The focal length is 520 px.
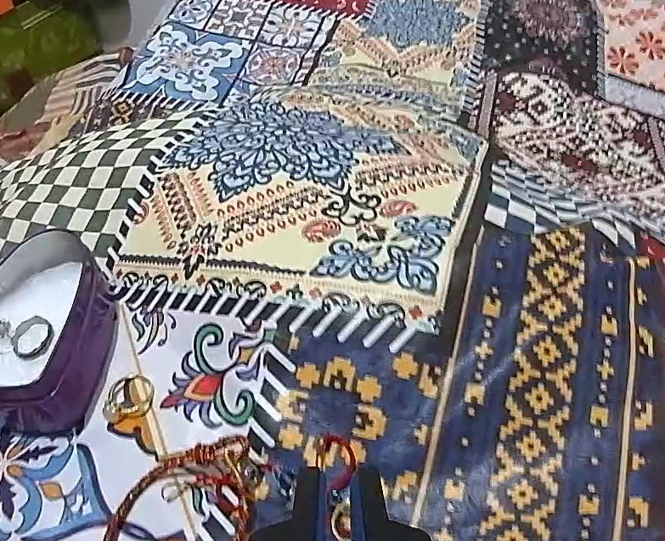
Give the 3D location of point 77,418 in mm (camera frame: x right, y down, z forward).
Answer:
(-110, 60, 201)

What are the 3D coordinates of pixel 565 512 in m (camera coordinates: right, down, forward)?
(0.080, 0.079, 0.151)

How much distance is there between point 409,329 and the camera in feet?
0.645

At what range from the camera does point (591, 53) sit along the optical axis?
1.691ft

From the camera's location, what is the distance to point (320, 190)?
0.252 meters

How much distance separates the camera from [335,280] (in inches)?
8.28

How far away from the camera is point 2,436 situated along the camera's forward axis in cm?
19.7

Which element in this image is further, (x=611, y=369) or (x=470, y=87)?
(x=470, y=87)

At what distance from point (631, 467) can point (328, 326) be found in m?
0.126

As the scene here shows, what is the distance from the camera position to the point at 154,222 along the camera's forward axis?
10.39 inches

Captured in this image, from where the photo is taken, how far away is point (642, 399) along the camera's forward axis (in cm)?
16.9

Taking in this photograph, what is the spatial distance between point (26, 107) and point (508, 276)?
46.12 inches

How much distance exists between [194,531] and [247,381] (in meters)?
0.063

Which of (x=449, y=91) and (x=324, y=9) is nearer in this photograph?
(x=449, y=91)

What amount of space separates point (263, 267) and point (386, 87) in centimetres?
34.9

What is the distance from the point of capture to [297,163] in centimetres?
26.8

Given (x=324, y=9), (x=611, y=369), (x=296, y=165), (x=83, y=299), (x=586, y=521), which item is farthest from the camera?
(x=324, y=9)

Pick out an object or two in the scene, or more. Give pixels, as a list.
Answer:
- red-and-gold braided bracelet (175, 534)
- gold ring (128, 400)
- thin red thread bracelet (336, 453)
